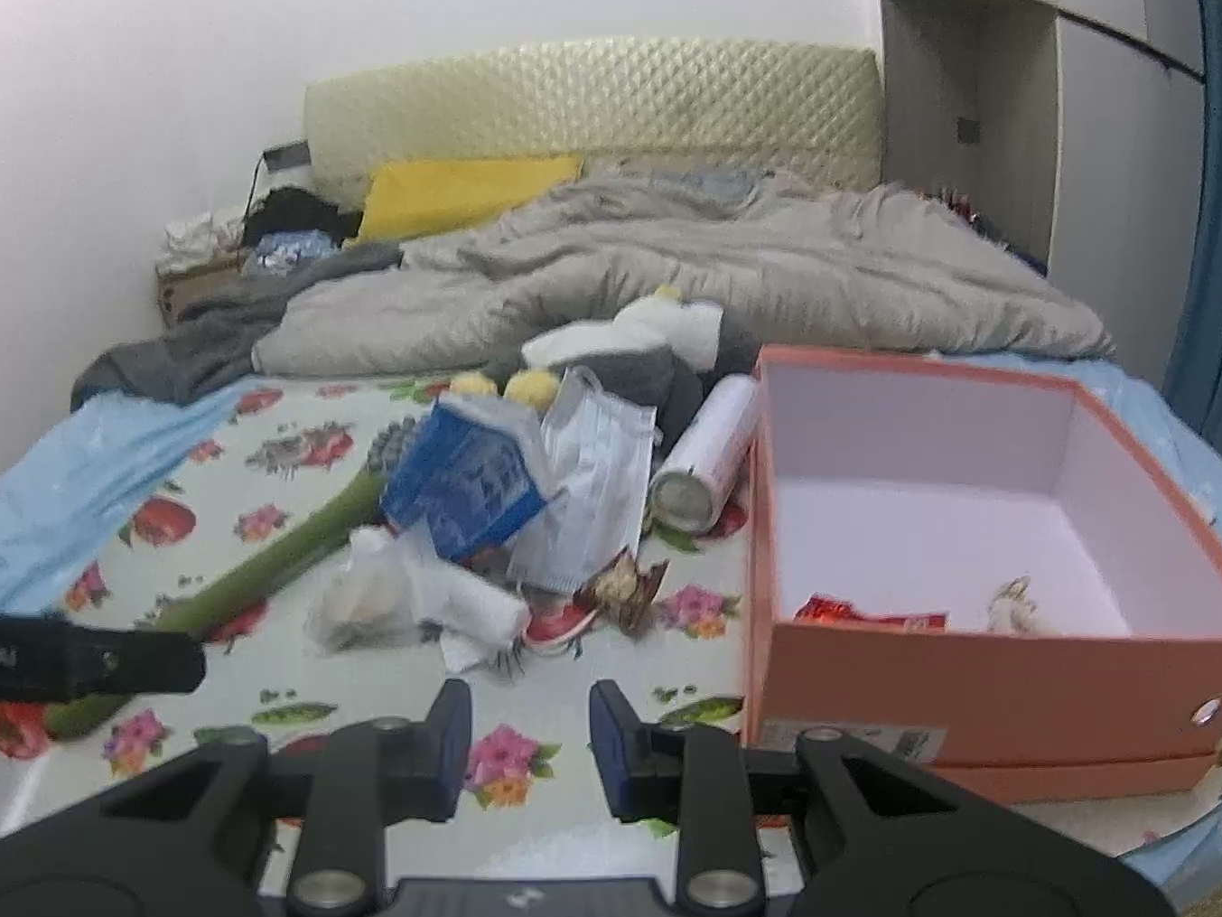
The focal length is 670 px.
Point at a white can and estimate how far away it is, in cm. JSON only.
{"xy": [690, 488], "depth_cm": 49.7}
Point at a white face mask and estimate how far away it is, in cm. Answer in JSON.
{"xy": [595, 435], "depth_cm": 51.4}
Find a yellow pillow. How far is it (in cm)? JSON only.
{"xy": [415, 199], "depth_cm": 171.8}
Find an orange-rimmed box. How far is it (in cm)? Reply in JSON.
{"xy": [906, 483], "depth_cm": 53.2}
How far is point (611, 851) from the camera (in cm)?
30.0
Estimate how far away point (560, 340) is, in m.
0.599
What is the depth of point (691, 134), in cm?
171.2
